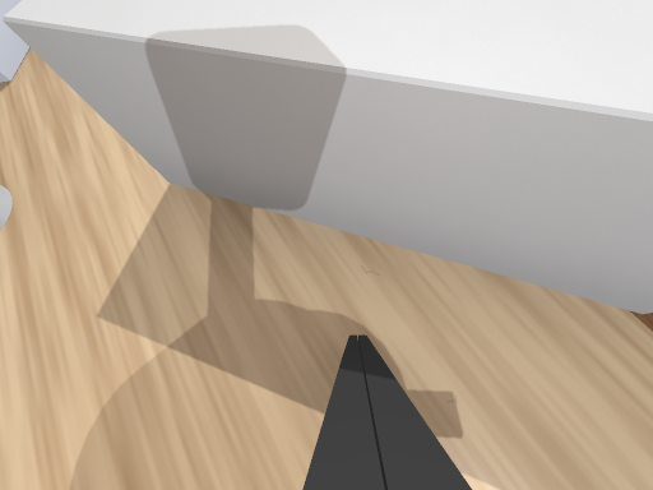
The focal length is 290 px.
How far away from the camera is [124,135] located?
120mm

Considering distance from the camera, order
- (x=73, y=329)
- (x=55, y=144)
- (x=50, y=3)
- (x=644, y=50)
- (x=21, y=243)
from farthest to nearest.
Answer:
(x=55, y=144), (x=21, y=243), (x=73, y=329), (x=50, y=3), (x=644, y=50)

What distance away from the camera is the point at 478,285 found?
116 millimetres

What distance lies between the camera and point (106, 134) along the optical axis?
171mm

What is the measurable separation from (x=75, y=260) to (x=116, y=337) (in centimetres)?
4.8

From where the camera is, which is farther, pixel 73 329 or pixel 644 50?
pixel 73 329

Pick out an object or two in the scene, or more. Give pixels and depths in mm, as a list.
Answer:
- box (393, 119): 65 mm

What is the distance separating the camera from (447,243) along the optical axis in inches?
4.25

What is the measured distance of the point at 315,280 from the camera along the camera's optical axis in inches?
4.88

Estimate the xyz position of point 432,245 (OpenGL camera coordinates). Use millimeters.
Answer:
(42, 0, -114)

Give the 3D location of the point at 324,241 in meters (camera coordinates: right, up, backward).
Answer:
(-0.001, 0.001, -0.131)

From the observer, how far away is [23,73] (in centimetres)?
20.3

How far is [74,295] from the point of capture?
5.21 inches

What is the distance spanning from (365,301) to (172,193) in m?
0.11

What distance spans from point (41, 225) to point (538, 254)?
0.23 m

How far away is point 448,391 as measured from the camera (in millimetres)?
103

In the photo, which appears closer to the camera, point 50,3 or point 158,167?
point 50,3

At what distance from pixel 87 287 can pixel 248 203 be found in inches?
3.28
